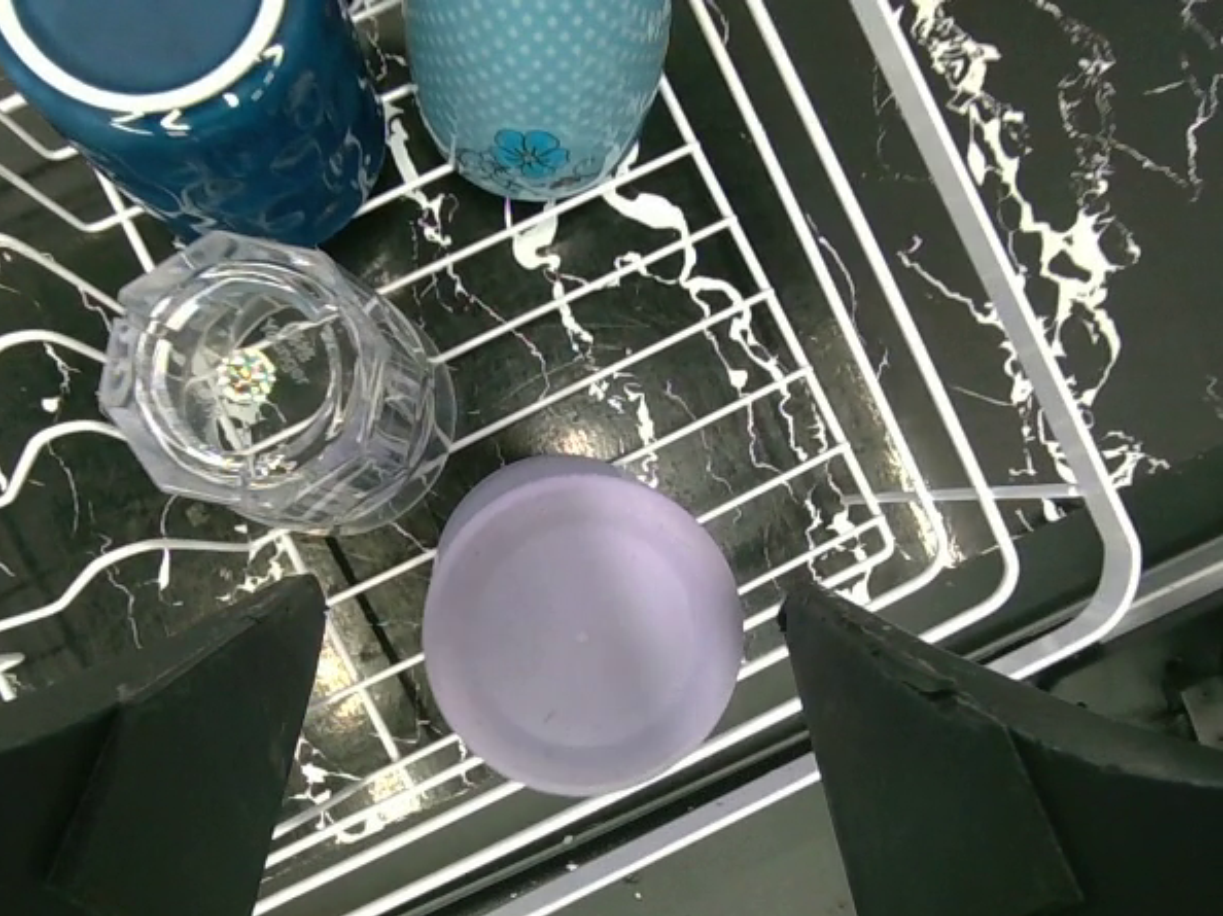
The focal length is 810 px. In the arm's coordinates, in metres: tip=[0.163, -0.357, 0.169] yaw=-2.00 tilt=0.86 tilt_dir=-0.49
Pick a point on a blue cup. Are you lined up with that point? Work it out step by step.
Blue cup: pixel (231, 114)
Spot straight below the gripper: (556, 605)
Error right in the picture ≈ -0.078 m
Error up in the picture ≈ 0.113 m
Picture right, in the arm's axes = (cos(yaw), sin(yaw)) = (cos(-2.00), sin(-2.00)) = (-0.416, -0.909)
Picture up, in the arm's axes = (-sin(yaw), cos(yaw)) = (0.909, -0.416)
Move = error right × picture right + error up × picture up = -0.078 × (-0.416, -0.909) + 0.113 × (0.909, -0.416) = (0.135, 0.024) m
Target = tip + move = (0.163, -0.357) + (0.135, 0.024) = (0.298, -0.333) m
Distance to move = √(0.135² + 0.024²) = 0.137 m
Lined up (within 0.02 m)? 0.137 ≥ 0.02, so no
